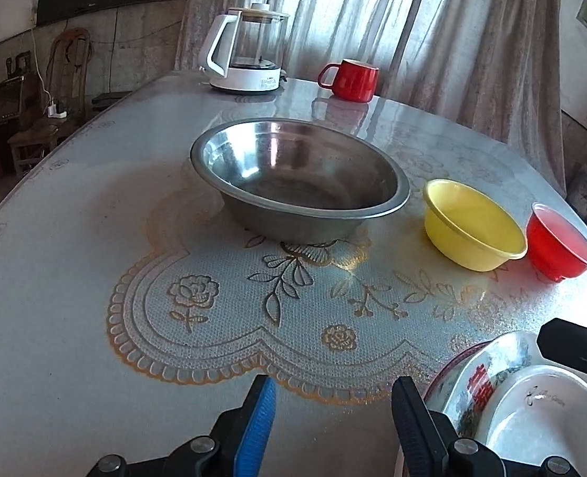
The surface at x=551, y=390 and the surface at x=570, y=467 differ in depth, and the closer of them is the surface at x=570, y=467.
Measured from the camera, the farther of the surface at x=142, y=336 and the surface at x=264, y=138 is the surface at x=264, y=138.
Between the surface at x=480, y=70 and the surface at x=573, y=298, the one more in the foreground is the surface at x=573, y=298.
The depth of the surface at x=307, y=128 is 30 centimetres.
The surface at x=264, y=138 and the surface at x=573, y=298 sit about 39 centimetres from each other.
distance from the surface at x=307, y=128 to the surface at x=142, y=336 is roughly 23 centimetres
Straight-line distance, the surface at x=570, y=467 to the surface at x=551, y=390: 13 centimetres.
